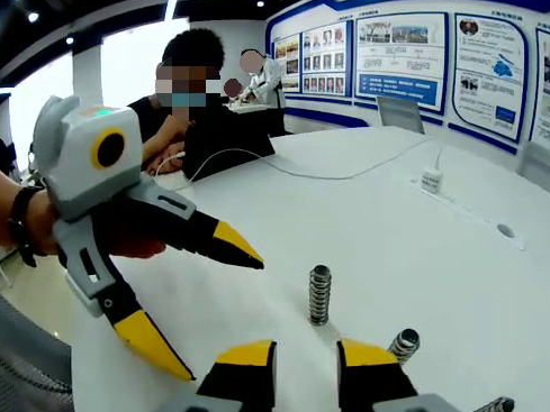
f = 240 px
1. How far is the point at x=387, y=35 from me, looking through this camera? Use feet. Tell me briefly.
Roughly 6.0 feet from the viewpoint.
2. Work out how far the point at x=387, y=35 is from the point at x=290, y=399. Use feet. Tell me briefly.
approx 9.3 feet
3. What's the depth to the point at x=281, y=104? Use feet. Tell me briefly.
I'd say 8.0 feet.
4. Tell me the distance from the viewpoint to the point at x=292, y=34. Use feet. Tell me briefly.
10.5 feet from the camera.
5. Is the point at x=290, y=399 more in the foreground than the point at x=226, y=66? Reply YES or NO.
YES
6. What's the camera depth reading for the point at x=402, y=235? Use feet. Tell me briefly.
Close to 0.9 feet.
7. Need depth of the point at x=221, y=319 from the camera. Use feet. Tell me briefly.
About 0.6 feet.
